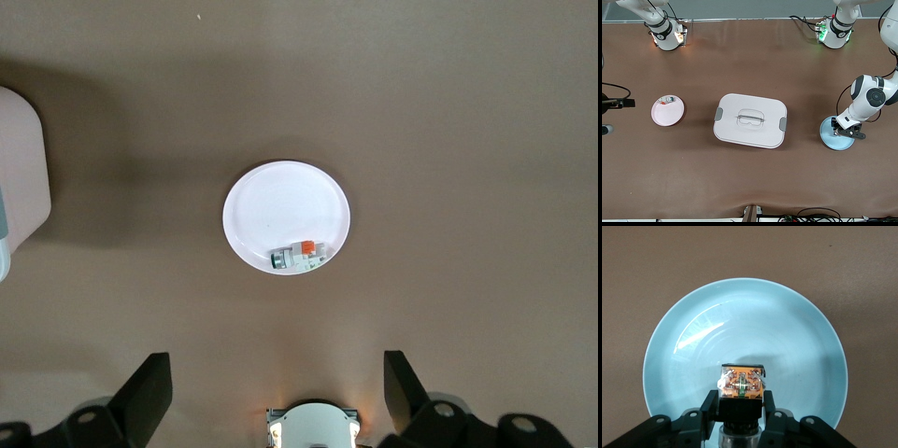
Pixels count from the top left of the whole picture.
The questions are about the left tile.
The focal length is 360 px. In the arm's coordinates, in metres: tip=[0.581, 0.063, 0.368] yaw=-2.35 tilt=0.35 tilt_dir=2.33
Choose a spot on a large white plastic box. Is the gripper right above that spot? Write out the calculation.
Large white plastic box: at (17, 182)
Going straight down, the gripper lands at: (292, 148)
Error right in the image ≈ -0.325 m
Error up in the image ≈ -0.013 m
Image right, in the arm's axes = (cos(yaw), sin(yaw)) = (cos(-2.35), sin(-2.35)) = (-0.703, -0.711)
Image up, in the arm's axes = (-sin(yaw), cos(yaw)) = (0.711, -0.703)
Move = error right · image right + error up · image up = -0.325 · (-0.703, -0.711) + (-0.013) · (0.711, -0.703) = (0.219, 0.240) m
New position = tip + move = (0.581, 0.063) + (0.219, 0.240) = (0.800, 0.303) m
Distance to move = √(0.219² + 0.240²) = 0.325 m
Lined up (within 0.02 m)? 0.325 ≥ 0.02, so no
